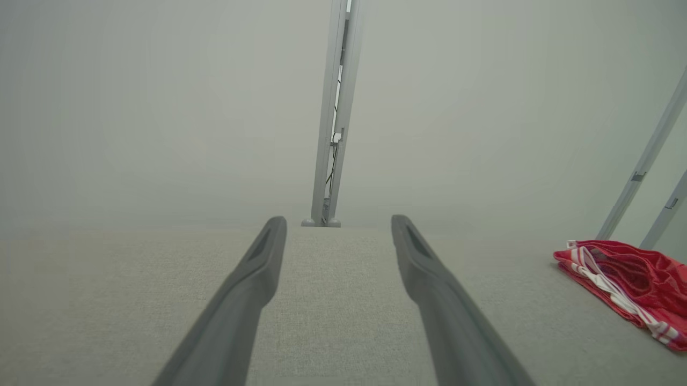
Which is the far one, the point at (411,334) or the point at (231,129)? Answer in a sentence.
The farther one is the point at (231,129).
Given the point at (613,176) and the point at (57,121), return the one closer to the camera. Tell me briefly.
The point at (57,121), it seems.
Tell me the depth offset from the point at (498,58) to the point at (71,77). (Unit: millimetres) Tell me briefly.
Estimated -125 millimetres.
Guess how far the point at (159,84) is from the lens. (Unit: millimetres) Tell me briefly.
About 528 millimetres from the camera.
